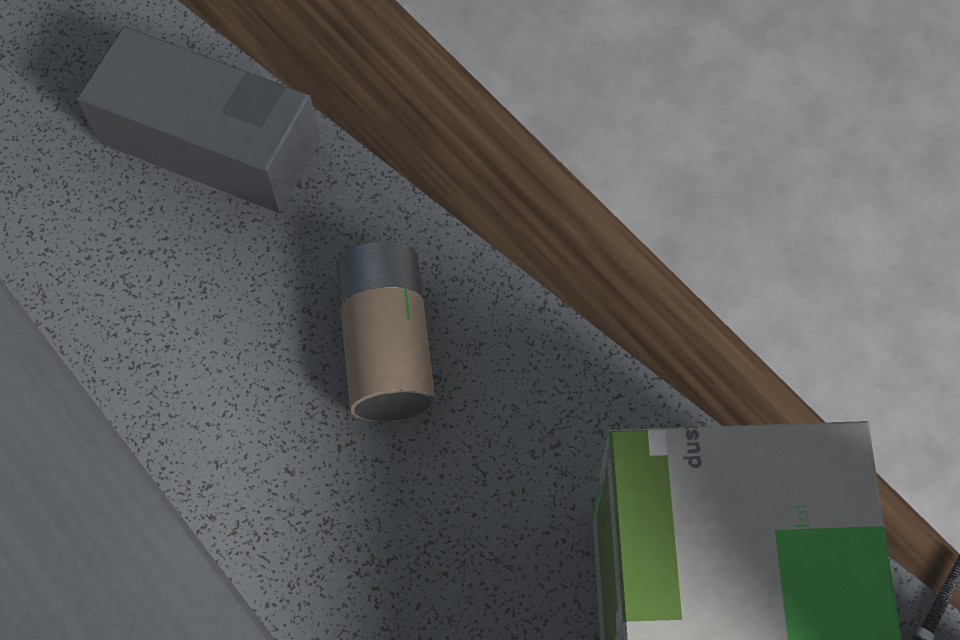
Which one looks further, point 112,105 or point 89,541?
point 112,105

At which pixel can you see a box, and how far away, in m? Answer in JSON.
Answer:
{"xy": [201, 118], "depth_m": 0.447}

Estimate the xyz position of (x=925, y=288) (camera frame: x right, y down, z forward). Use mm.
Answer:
(369, -26, 1162)

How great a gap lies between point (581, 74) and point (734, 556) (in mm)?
955

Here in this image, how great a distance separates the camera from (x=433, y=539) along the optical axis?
16.56 inches

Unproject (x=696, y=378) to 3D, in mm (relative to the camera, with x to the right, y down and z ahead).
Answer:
(68, 18, 441)

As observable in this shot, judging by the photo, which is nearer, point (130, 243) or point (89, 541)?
point (89, 541)

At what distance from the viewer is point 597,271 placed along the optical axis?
457 mm

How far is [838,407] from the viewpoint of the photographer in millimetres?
1122

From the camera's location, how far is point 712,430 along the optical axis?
35.1cm

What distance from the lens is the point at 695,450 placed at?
34.9 cm

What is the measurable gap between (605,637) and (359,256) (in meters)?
0.136

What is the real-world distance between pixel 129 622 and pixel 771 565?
0.202m

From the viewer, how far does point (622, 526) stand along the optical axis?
0.342 m

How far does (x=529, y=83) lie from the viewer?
1.249 meters

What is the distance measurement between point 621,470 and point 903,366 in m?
0.845

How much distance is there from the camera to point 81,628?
17.2 cm

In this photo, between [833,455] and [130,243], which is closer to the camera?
[833,455]
